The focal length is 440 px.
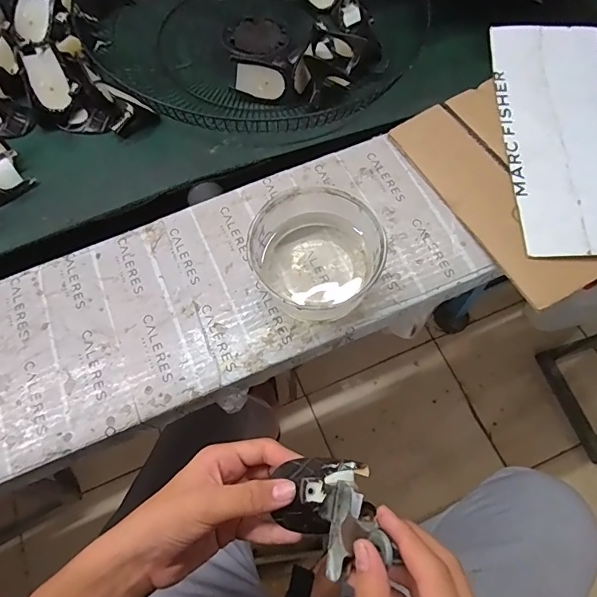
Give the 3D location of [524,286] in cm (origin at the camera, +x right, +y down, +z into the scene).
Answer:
(21.0, -1.1, 40.9)

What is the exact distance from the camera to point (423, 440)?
113.4cm

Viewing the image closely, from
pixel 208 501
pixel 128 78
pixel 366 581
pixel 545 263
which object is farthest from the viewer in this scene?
pixel 128 78

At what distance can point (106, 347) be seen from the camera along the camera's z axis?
1.364ft

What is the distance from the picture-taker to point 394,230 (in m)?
0.447

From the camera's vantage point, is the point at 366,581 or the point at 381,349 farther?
the point at 381,349

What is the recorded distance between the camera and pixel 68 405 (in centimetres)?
39.4

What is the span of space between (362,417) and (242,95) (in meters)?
0.886

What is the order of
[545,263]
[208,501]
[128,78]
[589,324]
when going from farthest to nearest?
[589,324]
[128,78]
[545,263]
[208,501]

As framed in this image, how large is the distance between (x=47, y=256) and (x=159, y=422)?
8.55 inches

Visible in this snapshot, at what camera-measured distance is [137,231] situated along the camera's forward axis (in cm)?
46.8

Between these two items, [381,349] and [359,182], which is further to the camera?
[381,349]

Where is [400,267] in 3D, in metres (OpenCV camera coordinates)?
(0.100, -0.030, 0.429)

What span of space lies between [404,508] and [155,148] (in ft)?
3.213

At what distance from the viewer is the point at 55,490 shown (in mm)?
1057

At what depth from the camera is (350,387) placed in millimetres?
1213

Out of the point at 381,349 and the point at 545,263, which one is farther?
the point at 381,349

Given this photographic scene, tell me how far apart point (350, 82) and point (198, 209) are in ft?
0.851

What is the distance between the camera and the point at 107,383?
40.1cm

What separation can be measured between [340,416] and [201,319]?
33.39 inches

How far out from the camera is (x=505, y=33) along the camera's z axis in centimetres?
52.4

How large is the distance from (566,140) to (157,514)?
1.705ft

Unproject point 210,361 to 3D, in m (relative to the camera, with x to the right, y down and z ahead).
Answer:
(-0.080, 0.058, 0.404)
